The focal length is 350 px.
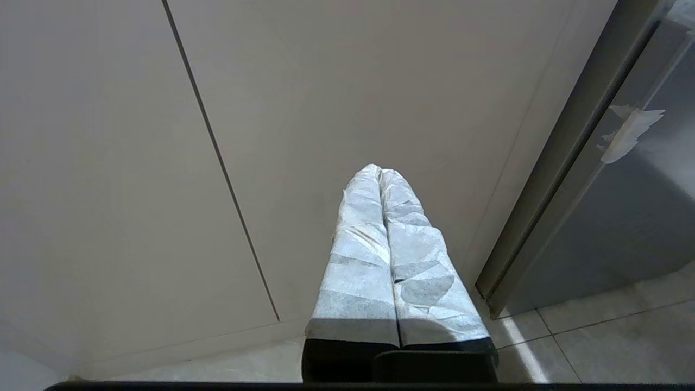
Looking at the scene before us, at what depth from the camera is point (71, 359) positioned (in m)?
0.728

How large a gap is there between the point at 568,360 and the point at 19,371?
3.915 ft

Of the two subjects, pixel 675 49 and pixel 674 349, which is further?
pixel 674 349

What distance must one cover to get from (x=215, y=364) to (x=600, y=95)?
3.050 feet

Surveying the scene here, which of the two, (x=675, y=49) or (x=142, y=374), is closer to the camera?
(x=675, y=49)

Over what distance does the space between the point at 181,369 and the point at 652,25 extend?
1057 mm

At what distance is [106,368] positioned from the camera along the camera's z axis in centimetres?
79.2

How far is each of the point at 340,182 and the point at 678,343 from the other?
102.8 centimetres

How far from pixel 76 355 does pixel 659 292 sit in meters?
1.449

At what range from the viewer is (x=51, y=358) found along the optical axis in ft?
2.327

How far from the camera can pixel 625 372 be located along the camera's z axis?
855 mm

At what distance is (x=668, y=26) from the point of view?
398 mm

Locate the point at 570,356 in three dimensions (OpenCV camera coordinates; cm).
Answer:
(55.4, 39.7, 87.6)

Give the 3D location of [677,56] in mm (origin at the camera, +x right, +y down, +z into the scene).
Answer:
(365, -156, 392)

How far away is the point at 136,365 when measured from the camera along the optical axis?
31.95 inches

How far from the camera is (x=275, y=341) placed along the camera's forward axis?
0.867 meters

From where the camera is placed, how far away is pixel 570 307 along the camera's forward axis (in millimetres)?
946

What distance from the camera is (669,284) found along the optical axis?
99.4 centimetres

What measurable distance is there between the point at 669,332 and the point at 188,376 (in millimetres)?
1216

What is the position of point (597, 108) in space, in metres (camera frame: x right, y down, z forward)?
(0.350, -0.125, 0.495)
